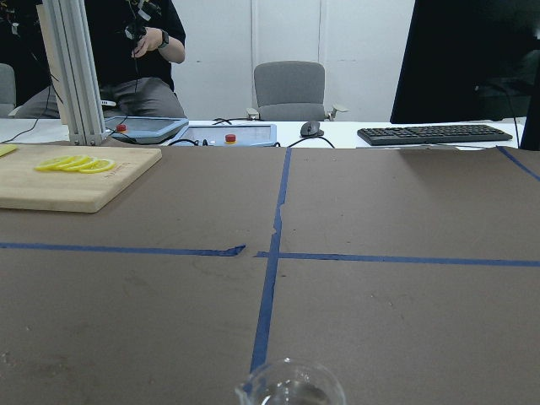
Input: What's the depth of the surface at [436, 305] in this frame?
(1) 136 cm
(2) 53 cm
(3) 85 cm
(4) 33 cm
Output: 4
Input: How far away does the surface at [32, 301] sit from the point where this was shot?
(1) 63 cm
(2) 121 cm
(3) 33 cm
Output: 3
Input: Estimate how far from the lens the surface at [114, 204] is.
(1) 27 cm
(2) 51 cm
(3) 8 cm
(4) 15 cm
Output: 2
Input: depth of the surface at [364, 51]
(1) 487 cm
(2) 247 cm
(3) 957 cm
Output: 2
Input: Is it the surface at [140, 374] or the surface at [436, 32] that's closer to the camera?
(1) the surface at [436, 32]
(2) the surface at [140, 374]
Output: 2
